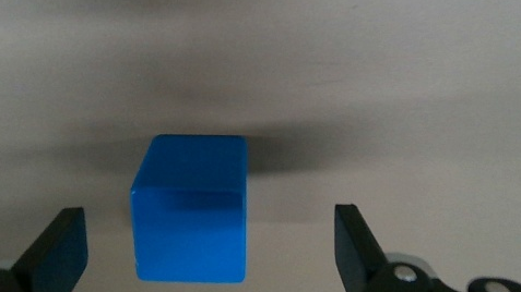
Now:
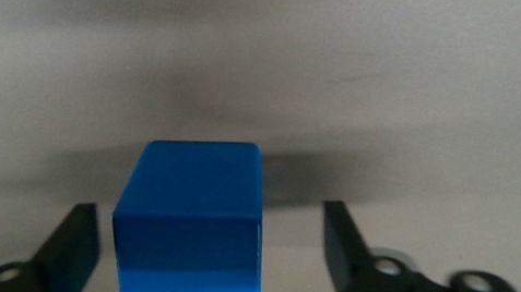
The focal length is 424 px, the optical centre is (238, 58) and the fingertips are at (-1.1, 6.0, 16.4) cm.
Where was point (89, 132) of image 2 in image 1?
[101, 110]
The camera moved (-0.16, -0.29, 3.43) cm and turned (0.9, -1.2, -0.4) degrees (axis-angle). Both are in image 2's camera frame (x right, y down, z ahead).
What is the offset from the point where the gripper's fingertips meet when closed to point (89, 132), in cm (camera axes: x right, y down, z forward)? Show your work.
Same point in image 1: (101, 110)
Lens distortion: small
Without the rotation = (101, 110) rotated by (-0.9, 1.2, 0.4) degrees = (110, 115)
Disparity in x = 110 - 89 = 21 px
Pixels from centre = 110 - 238 = -128 px
Depth = (focal length * move right - pixels from centre * move ahead) / disparity = (424 * (-0.16) - (-128) * 3.43) / 21 = (-67.84 - (-439.04)) / 21 = 371.2 / 21 = 17.7 cm
Right of the camera = (x - centre x) * depth / focal length = (89 - 238) * 17.7 / 424 = -6.2 cm
Down from the camera = (y - centre y) * depth / focal length = (132 - 58) * 17.7 / 424 = 3.1 cm
Offset = (right, down, depth) - fingertips = (-6.2, 3.1, 17.7) - (-1.1, 6.0, 16.4) = (-5.1, -2.9, 1.3) cm
Between the fingers? no
